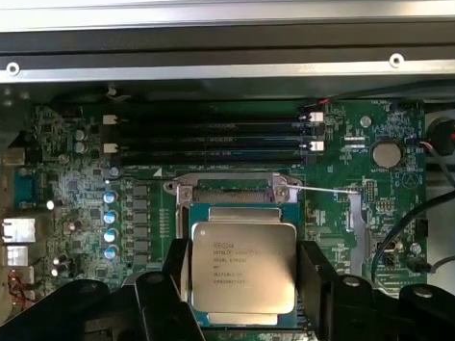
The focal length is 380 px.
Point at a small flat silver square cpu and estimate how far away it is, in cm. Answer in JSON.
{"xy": [241, 267], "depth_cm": 13.5}
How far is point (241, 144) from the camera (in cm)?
28.3
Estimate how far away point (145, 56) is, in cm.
13.4
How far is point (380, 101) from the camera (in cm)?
28.1
